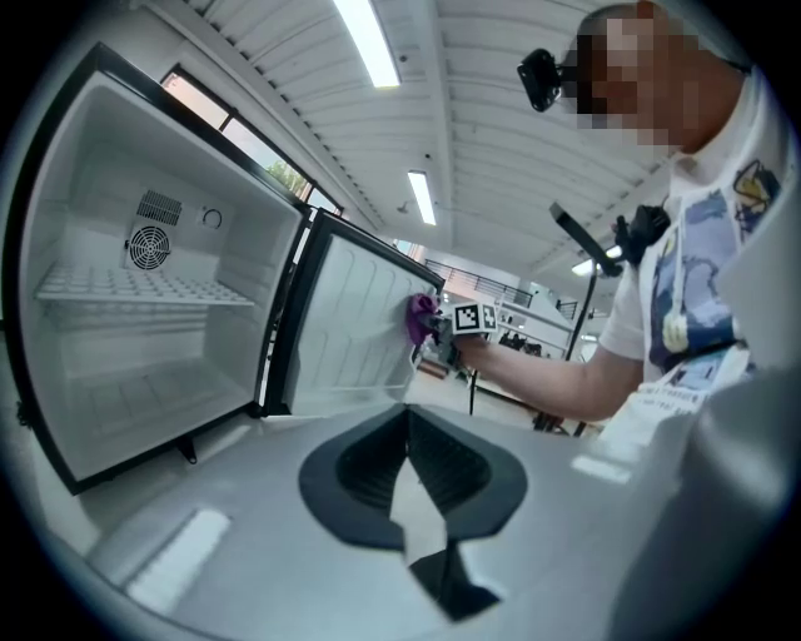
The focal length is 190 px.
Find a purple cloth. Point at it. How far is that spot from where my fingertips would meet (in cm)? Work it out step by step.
Where the fingertips would meet: pixel (415, 401), depth: about 11.0 cm
Purple cloth: pixel (421, 308), depth: about 47.9 cm
Ahead = object depth - fingertip depth = 47.9 - 11.0 = 36.9 cm
Right of the fingertips: about 3.9 cm
Down from the fingertips: about -6.9 cm
Total distance = sqrt(ahead^2 + right^2 + down^2) = sqrt(36.9^2 + 3.9^2 + (-6.9)^2) = 37.7 cm
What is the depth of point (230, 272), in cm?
32.1
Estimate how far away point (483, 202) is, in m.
2.25
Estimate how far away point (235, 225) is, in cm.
31.3
